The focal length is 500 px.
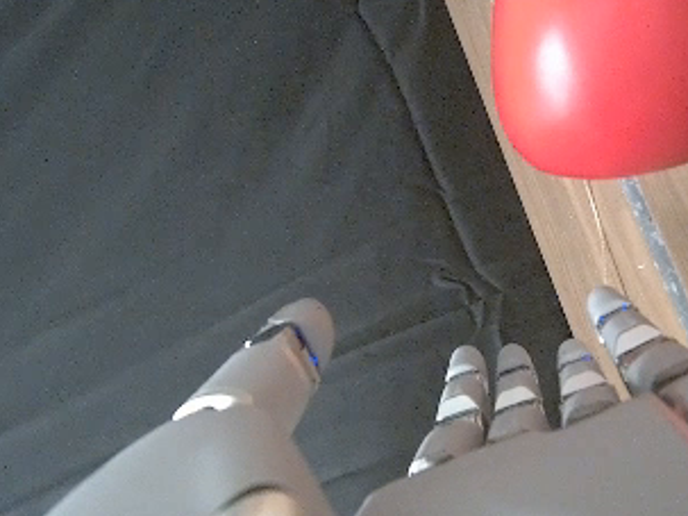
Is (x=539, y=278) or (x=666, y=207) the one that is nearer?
(x=666, y=207)

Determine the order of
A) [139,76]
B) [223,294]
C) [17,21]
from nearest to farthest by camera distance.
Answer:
[223,294] < [139,76] < [17,21]

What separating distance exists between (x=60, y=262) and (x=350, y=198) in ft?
1.19

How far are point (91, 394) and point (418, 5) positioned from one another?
56.3cm

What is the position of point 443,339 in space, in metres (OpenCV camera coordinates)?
(0.103, 0.077, 0.498)

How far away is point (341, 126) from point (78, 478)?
0.45 m

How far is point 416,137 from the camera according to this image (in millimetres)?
589

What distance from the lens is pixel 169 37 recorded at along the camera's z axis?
767 millimetres

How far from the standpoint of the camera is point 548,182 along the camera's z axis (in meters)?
0.40

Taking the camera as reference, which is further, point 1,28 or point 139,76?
point 1,28

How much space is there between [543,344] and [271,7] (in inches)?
21.16

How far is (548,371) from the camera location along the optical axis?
1.497 feet

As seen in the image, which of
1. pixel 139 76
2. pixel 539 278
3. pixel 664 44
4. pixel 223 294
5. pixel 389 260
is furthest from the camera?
pixel 139 76

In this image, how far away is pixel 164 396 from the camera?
1.878 feet

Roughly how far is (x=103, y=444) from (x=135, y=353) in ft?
0.30

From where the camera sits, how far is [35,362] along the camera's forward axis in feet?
2.11

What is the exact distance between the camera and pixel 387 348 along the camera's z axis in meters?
0.51

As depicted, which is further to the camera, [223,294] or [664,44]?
[223,294]

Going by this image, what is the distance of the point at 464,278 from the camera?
1.686 ft

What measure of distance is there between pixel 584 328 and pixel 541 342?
0.182ft

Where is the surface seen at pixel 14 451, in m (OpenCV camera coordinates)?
(-0.348, 0.197, 0.608)

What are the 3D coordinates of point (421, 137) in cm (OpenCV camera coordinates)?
(9.3, -12.5, 58.8)

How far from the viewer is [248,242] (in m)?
0.61
